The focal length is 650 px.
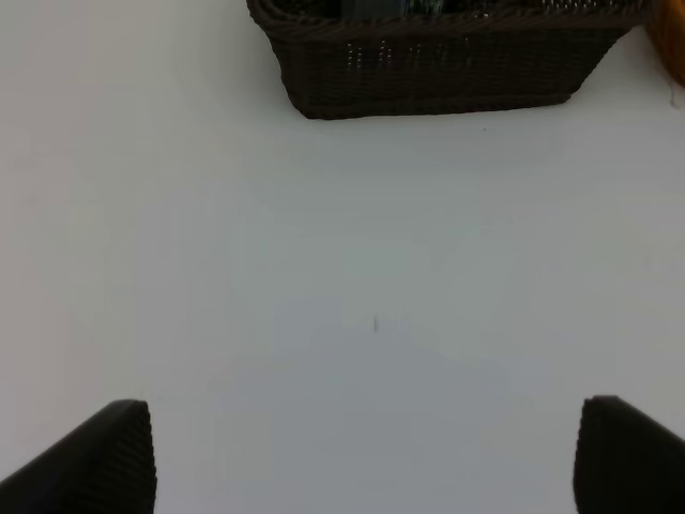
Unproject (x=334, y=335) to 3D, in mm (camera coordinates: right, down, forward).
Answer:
(-9, 48, 421)

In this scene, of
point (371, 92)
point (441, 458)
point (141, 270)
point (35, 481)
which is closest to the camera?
point (35, 481)

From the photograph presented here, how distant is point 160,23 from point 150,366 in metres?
0.341

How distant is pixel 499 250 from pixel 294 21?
213 mm

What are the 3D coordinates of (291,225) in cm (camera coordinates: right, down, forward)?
(-4.1, -2.6, 47.0)

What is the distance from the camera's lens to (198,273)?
442 millimetres

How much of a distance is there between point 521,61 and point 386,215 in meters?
0.157

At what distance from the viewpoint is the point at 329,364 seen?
1.345ft

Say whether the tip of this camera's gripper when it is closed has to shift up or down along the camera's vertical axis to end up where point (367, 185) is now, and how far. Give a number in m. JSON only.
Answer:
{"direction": "up", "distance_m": 0.088}

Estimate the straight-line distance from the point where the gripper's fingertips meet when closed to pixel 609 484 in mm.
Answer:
43

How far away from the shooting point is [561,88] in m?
0.533

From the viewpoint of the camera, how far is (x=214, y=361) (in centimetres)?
40.6

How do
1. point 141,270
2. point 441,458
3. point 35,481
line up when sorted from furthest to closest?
1. point 141,270
2. point 441,458
3. point 35,481

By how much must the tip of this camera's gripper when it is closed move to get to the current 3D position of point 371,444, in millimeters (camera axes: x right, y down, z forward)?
(10, 78, 259)

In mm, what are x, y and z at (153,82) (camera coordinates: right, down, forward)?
(-162, -149, 545)

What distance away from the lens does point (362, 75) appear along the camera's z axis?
1.604 ft

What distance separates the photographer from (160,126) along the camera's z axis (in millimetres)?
517

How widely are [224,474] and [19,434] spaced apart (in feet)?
0.392

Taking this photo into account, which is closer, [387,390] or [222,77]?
[387,390]

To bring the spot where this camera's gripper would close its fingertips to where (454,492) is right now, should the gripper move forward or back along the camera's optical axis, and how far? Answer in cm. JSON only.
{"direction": "forward", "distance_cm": 24.6}

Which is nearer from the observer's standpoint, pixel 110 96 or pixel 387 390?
pixel 387 390

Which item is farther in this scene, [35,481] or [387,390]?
[387,390]

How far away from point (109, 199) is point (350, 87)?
0.648 feet

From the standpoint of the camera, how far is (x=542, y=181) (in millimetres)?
510

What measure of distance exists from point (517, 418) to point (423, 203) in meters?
0.173

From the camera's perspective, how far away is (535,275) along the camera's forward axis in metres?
0.458

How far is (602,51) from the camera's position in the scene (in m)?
0.499
